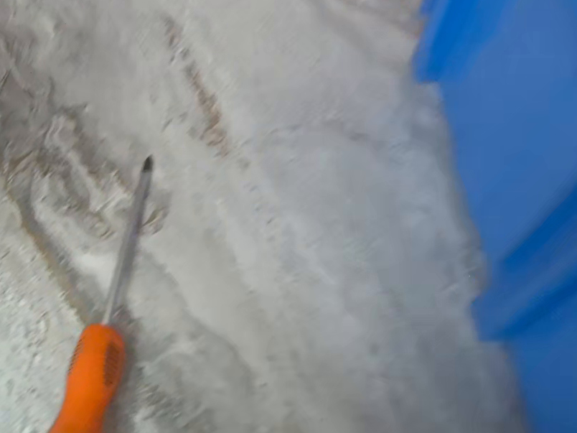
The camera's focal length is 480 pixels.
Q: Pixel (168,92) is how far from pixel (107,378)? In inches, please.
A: The distance is about 6.4 inches.
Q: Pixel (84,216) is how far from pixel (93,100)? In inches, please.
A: The distance is about 3.0 inches.
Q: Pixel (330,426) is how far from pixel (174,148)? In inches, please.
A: The distance is about 5.7 inches.
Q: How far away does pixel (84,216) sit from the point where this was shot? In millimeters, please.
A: Estimated at 234 millimeters.
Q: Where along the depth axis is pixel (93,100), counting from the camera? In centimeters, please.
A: 27.1 centimeters, roughly.
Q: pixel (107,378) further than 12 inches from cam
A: Nope.
